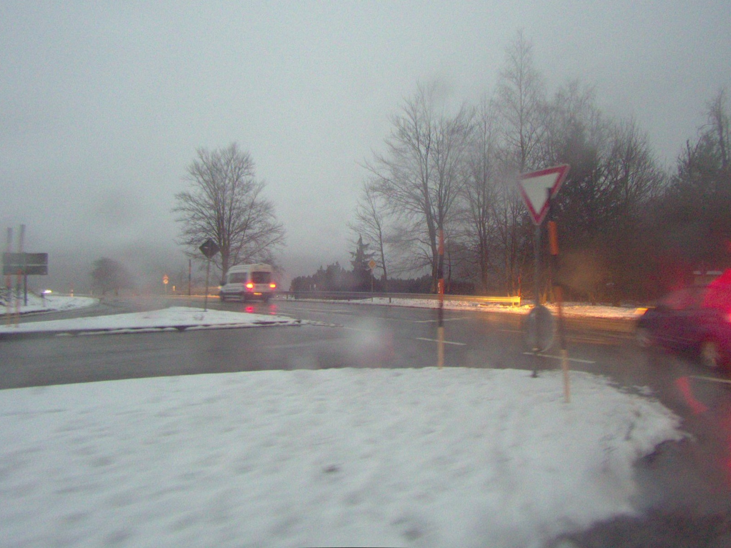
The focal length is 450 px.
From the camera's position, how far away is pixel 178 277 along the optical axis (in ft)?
203

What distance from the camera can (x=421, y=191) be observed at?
31388mm

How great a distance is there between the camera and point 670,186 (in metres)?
29.2

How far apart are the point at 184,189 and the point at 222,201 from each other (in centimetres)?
421

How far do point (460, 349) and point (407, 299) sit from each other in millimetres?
21079

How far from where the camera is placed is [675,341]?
883 cm

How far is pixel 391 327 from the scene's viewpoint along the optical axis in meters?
13.3

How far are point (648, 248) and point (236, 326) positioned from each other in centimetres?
2670

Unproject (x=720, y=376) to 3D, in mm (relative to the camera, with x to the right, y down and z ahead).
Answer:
(5560, 1554, 7166)

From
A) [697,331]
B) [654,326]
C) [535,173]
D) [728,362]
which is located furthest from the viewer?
[654,326]

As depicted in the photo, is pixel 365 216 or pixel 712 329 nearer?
pixel 712 329

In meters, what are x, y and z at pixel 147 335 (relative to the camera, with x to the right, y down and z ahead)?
(-5.34, 1.46, 10.91)

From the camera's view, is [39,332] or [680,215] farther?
[680,215]

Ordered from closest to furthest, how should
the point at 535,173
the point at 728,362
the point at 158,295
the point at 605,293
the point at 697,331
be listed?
1. the point at 535,173
2. the point at 728,362
3. the point at 697,331
4. the point at 605,293
5. the point at 158,295

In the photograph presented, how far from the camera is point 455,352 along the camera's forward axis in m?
8.90

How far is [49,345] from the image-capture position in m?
8.32

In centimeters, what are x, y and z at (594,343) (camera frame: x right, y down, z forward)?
(529, 155, 1050)

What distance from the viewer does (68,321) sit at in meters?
10.6

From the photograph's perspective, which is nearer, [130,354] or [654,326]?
[130,354]

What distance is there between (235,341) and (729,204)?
35372 mm

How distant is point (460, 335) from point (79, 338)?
30.4 ft

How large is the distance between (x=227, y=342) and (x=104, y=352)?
7.15 feet

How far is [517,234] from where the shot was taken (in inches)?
250
